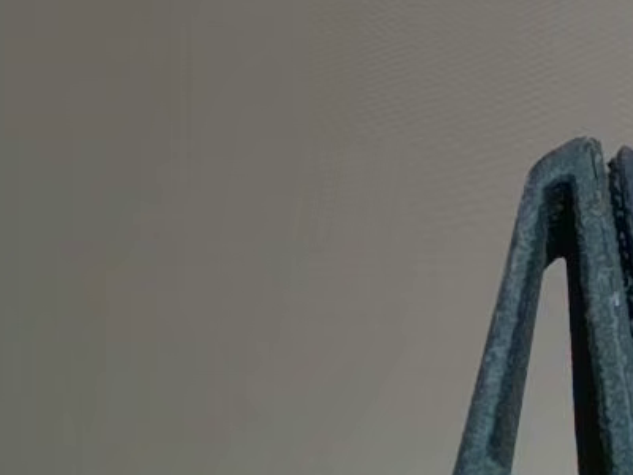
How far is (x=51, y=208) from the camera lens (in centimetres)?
56.0

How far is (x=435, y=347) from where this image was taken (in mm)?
597

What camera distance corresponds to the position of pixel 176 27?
479 millimetres

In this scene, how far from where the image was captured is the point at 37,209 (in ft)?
1.839

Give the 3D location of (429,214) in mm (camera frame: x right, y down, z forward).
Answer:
(59, -12, 534)

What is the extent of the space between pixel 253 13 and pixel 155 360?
9.46 inches

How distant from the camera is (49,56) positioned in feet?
1.634

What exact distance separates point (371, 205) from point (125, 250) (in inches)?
5.26

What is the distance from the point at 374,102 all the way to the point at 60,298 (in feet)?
0.718

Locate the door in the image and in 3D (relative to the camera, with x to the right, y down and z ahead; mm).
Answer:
[290,29], at (-10, -93, 473)

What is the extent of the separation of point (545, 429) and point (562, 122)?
225mm

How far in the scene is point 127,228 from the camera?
0.562 metres

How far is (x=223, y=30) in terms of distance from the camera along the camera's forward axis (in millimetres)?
478

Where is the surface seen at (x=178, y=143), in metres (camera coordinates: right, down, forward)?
(-0.064, -0.046, 0.523)

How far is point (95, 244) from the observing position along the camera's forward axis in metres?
0.572
